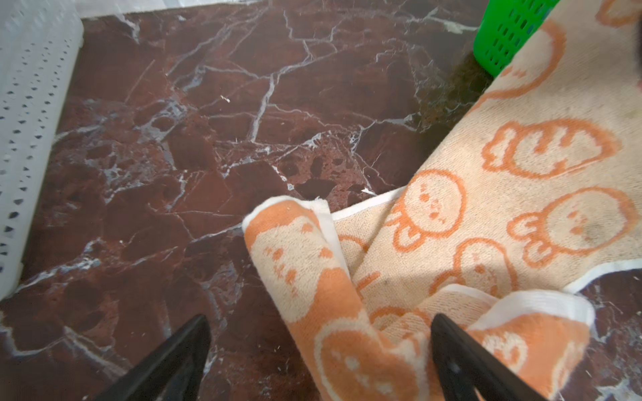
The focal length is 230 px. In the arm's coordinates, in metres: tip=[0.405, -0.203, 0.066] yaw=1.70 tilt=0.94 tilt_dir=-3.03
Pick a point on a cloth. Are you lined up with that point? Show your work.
Cloth: pixel (513, 218)
Going straight down, the gripper lands at: (317, 329)
Error right in the image ~ 0.130 m
Error up in the image ~ 0.059 m
Image right, in the arm's axes = (cos(yaw), sin(yaw)) = (cos(1.70), sin(1.70)) = (-0.129, 0.992)
Image up, in the arm's axes = (-sin(yaw), cos(yaw)) = (-0.992, -0.129)
Move = error right * image right + error up * image up = 0.130 * (-0.129, 0.992) + 0.059 * (-0.992, -0.129) = (-0.075, 0.121) m
New position = tip + move = (0.405, -0.203) + (-0.075, 0.121) = (0.330, -0.082) m
Length of the move = sqrt((-0.075)**2 + 0.121**2) = 0.142 m
Lined up (within 0.02 m)? 0.142 >= 0.02, so no
